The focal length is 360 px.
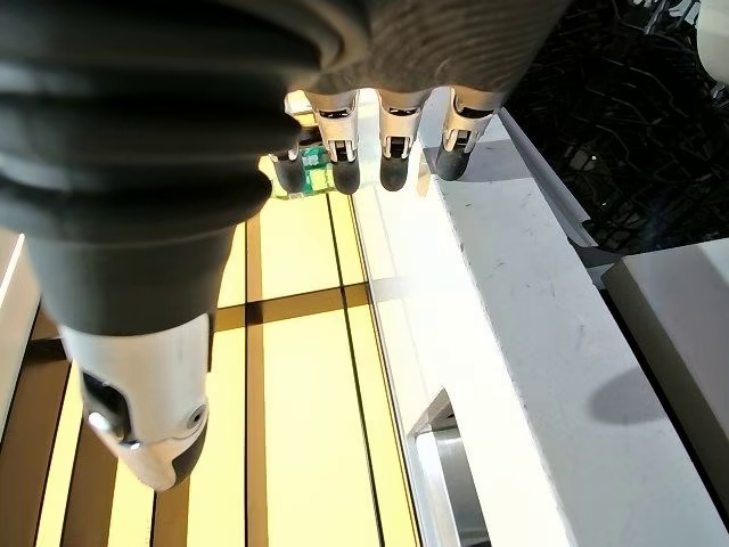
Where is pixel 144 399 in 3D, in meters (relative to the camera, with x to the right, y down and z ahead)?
(-0.041, 0.022, 0.072)

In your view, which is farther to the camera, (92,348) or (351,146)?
(351,146)

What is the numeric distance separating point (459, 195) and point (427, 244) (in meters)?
0.031

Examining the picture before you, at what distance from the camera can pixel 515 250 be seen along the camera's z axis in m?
0.117

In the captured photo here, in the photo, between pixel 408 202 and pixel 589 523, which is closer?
pixel 589 523

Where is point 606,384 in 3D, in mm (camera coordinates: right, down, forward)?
(69, 25, 96)

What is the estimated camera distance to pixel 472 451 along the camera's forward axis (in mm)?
141

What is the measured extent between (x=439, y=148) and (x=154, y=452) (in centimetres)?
13.8

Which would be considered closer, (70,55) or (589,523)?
(70,55)

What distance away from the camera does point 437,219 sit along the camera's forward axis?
0.462ft

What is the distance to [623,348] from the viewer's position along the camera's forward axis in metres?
0.101

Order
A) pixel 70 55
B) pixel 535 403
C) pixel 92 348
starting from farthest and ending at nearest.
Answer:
pixel 535 403, pixel 92 348, pixel 70 55

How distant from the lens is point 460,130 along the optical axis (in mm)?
113

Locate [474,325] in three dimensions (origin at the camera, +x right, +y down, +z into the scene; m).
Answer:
(0.041, 0.012, 0.116)

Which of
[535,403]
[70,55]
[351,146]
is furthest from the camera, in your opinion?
[351,146]

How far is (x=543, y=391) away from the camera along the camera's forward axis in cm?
9.5

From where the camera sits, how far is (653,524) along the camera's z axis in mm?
85

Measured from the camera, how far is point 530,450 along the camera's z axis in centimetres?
9.1

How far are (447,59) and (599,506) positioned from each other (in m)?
0.107

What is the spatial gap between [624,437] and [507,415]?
27 mm

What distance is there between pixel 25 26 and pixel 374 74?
5.8 centimetres

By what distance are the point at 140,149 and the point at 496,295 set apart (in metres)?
0.096

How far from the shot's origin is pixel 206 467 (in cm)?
50.6
